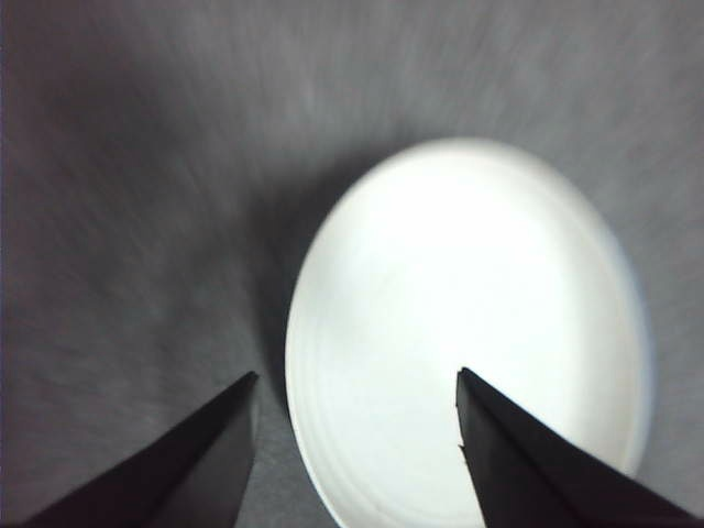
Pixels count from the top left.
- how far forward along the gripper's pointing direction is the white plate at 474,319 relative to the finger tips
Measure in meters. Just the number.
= 0.134
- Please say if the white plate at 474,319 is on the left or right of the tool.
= right
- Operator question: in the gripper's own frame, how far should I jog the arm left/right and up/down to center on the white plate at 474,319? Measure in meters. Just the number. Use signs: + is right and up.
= (0.060, -0.050)
